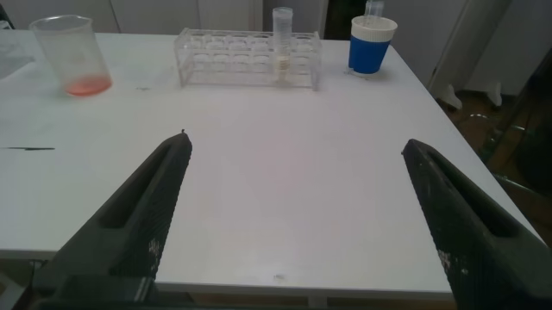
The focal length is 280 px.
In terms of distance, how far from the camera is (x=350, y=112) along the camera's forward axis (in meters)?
0.433

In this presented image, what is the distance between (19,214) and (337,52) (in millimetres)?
589

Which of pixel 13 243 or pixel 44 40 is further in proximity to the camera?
pixel 44 40

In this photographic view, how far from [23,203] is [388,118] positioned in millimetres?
470

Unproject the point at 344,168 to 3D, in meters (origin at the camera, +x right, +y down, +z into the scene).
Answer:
(0.086, 0.013, 0.342)

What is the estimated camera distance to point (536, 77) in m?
0.871

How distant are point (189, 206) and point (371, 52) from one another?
40.2 centimetres

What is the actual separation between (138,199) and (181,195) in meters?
0.227

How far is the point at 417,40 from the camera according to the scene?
1467 millimetres

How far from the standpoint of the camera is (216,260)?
0.827 feet

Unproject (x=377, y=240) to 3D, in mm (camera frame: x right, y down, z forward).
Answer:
(100, 80, 270)

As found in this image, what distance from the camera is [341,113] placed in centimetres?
43.0

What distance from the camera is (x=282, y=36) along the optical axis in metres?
0.445

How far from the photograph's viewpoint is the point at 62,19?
0.421 metres

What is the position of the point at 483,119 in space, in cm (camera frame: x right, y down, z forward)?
(121.4, -22.3, 160.7)

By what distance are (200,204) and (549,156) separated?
1554mm

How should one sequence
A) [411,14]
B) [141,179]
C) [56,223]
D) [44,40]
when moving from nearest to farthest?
1. [141,179]
2. [56,223]
3. [44,40]
4. [411,14]

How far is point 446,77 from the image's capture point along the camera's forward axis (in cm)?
162.6

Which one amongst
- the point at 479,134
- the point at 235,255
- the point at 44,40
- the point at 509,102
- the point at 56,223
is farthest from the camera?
the point at 509,102

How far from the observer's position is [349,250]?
0.861ft

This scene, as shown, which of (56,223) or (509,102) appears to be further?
(509,102)

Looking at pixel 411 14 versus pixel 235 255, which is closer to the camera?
pixel 235 255

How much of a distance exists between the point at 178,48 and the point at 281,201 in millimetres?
309
